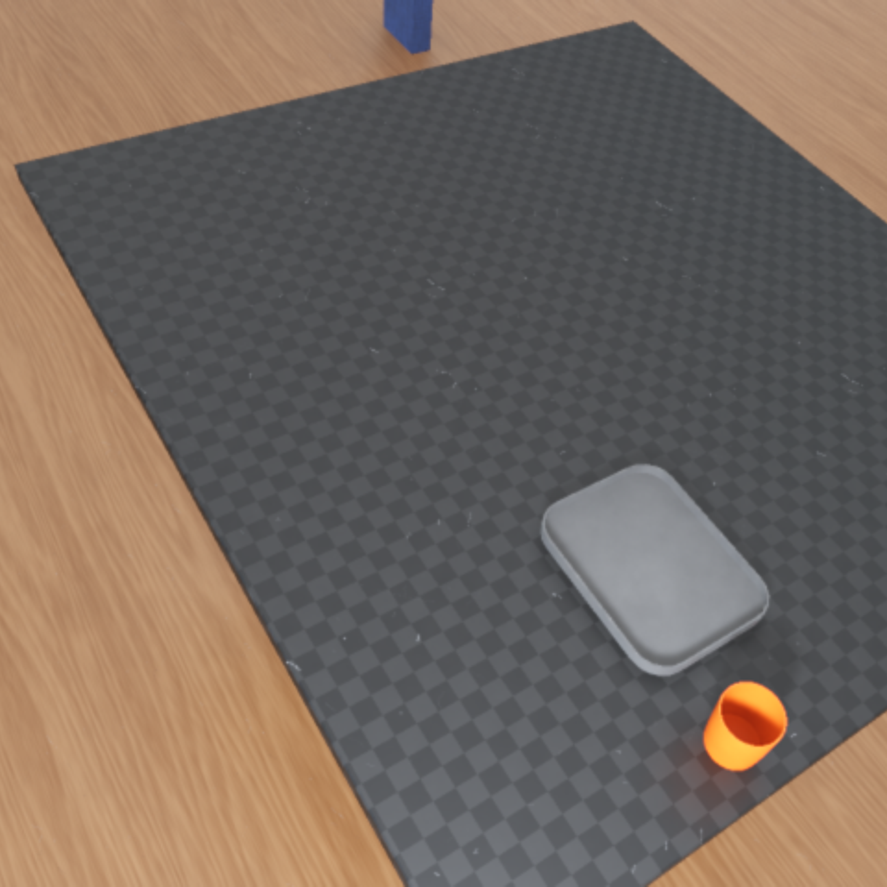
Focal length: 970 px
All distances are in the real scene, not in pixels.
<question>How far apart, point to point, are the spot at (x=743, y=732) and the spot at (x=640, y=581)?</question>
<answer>7.2 inches</answer>
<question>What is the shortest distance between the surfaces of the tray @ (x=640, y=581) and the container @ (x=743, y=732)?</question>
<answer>2.1 inches</answer>
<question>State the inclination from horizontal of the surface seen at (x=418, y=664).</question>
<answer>0 deg</answer>
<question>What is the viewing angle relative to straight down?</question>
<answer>39 deg</answer>
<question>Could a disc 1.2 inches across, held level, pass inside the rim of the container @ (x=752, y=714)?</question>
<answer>yes</answer>
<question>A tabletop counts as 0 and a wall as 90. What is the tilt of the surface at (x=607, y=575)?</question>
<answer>0 deg</answer>
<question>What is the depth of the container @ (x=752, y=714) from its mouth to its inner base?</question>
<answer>2.4 inches</answer>
